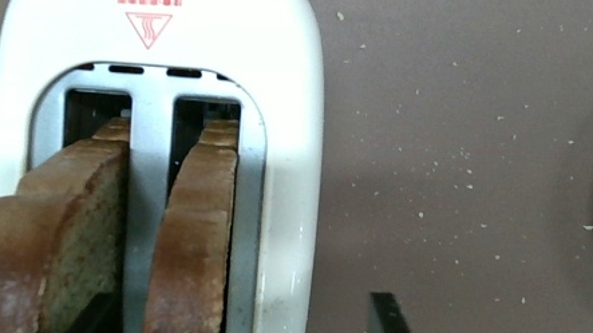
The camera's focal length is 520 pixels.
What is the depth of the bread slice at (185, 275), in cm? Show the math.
Physical span ~ 1.8 cm
Opposite edges: (151, 272), (225, 279)
Span in pixels = sqrt((225 - 151)**2 + (279 - 272)**2) = 74 px
Distance from the camera = focal length * physical span / span in pixels = 520 * 1.8 / 74 = 12.6 cm
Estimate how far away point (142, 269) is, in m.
0.201
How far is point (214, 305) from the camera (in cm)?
12.5
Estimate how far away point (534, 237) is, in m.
0.357
